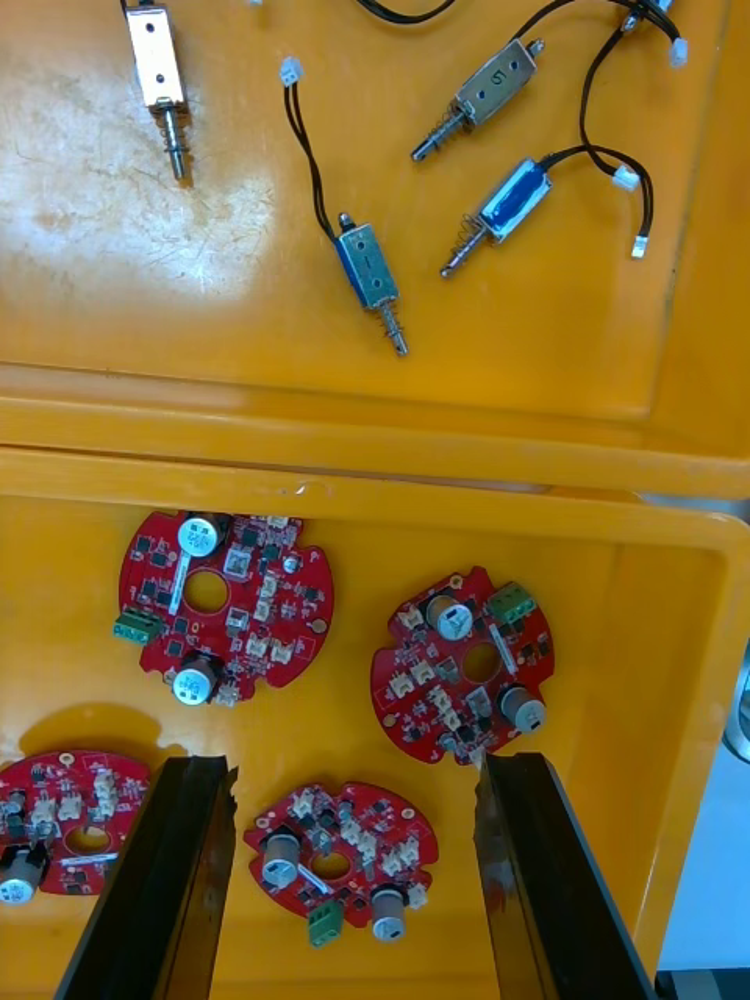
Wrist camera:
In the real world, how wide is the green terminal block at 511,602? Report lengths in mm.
18 millimeters
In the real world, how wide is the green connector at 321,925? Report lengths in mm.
16 millimeters
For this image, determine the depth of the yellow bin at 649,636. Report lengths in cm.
26.3 centimeters
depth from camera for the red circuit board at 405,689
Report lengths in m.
0.269 meters
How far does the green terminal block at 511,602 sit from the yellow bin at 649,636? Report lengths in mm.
59 millimeters
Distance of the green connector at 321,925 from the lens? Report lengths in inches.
11.7 inches
